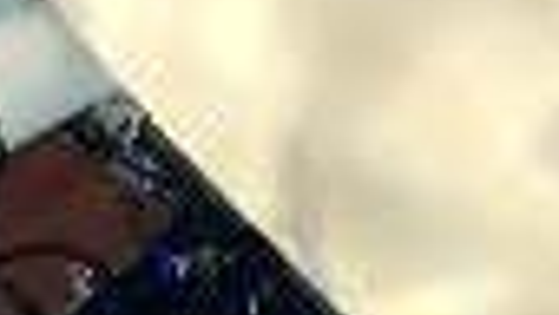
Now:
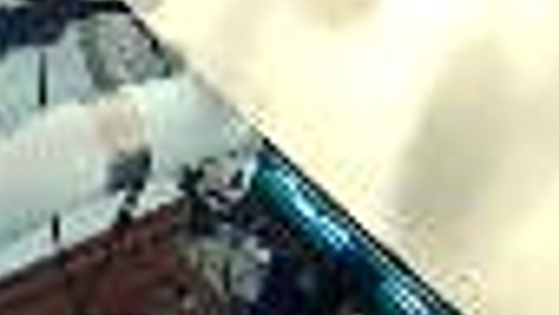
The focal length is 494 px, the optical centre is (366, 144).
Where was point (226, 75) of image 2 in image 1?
[83, 18]
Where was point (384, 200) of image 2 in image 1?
[280, 213]
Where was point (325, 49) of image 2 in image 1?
[194, 12]
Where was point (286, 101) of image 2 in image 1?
[152, 67]
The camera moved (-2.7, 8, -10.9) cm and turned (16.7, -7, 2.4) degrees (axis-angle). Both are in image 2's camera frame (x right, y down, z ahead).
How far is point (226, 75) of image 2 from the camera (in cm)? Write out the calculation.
Match in image 1: (83, 18)
Lens distortion: too large to triangulate
Depth by eye: about 44.7 cm
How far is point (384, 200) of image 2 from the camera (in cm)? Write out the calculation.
Match in image 1: (280, 213)
Lens distortion: small
Corrected for the turn = (280, 213) rotated by (-16.7, 7, -2.4) degrees = (343, 371)
Disparity in y = 371 - 200 = 171 px
Pixels from centre = 371 - 144 = 227 px
Depth = (focal length * move down - pixels from centre * move ahead) / disparity = (494 * 8 - 227 * (-10.9)) / 171 = (3952 - (-2474.3)) / 171 = 6426.3 / 171 = 37.6 cm
